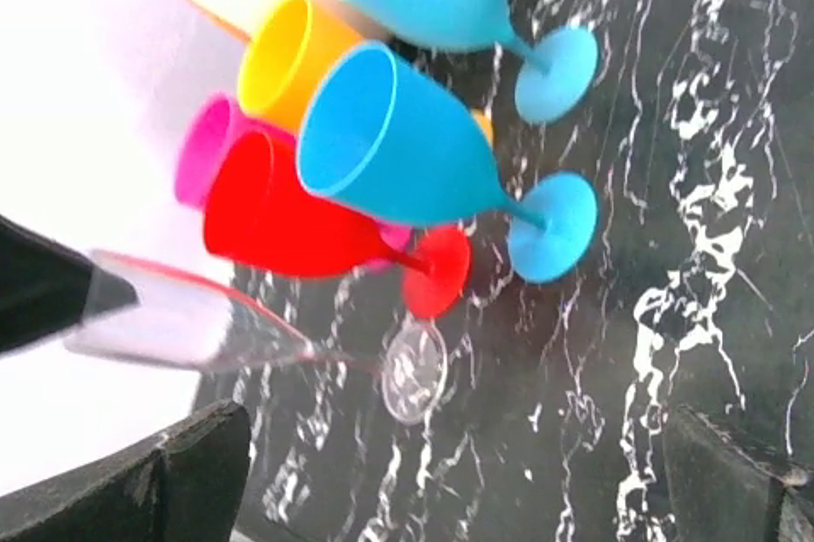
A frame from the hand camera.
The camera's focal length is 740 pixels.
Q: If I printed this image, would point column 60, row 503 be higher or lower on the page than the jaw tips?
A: lower
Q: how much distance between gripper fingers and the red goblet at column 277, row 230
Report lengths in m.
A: 0.314 metres
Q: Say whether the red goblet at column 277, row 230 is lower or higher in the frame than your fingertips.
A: higher
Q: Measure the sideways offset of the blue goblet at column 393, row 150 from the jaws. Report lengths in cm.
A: 3.7 centimetres to the left
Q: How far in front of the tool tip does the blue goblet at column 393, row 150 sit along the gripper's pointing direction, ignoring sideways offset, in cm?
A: 21.0 centimetres
